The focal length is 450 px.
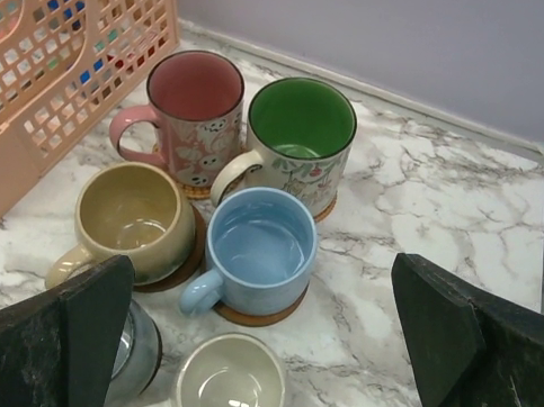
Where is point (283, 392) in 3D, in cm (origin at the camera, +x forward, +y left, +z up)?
(31.4, -0.8, -13.6)

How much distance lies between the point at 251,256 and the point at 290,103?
16.0 cm

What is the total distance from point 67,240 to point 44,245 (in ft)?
0.070

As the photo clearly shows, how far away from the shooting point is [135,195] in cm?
41.8

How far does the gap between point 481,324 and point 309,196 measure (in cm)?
34.6

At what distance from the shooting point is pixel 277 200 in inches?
15.59

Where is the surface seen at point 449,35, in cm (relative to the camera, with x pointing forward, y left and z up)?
(51.0, -20.7, 19.6)

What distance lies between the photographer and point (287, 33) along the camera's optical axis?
589 mm

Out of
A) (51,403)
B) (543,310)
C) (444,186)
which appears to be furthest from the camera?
(444,186)

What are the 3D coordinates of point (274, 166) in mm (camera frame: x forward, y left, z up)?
(398, -2, 33)

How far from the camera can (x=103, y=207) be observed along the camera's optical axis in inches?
15.68

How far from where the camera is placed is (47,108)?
0.437 m

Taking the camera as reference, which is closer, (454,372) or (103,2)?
(454,372)

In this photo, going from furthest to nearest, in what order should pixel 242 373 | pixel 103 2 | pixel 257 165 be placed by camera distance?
1. pixel 103 2
2. pixel 257 165
3. pixel 242 373

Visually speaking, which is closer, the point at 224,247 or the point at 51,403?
the point at 51,403

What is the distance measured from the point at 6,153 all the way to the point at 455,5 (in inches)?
19.03

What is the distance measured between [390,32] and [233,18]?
21.0 centimetres

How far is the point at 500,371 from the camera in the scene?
0.078 m

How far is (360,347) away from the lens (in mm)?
426

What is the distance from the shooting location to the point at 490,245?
1.626 feet

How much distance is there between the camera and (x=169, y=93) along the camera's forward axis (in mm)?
418

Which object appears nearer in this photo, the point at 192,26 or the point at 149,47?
the point at 149,47

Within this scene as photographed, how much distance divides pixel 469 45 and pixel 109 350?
0.523 metres
